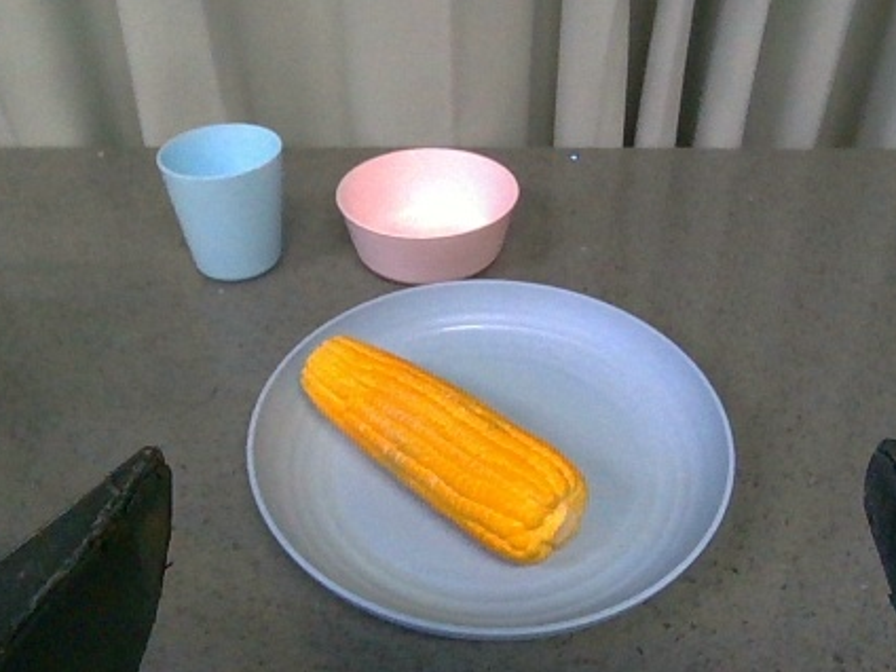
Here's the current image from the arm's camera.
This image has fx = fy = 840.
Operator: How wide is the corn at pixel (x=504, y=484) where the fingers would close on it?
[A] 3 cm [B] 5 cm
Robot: [B] 5 cm
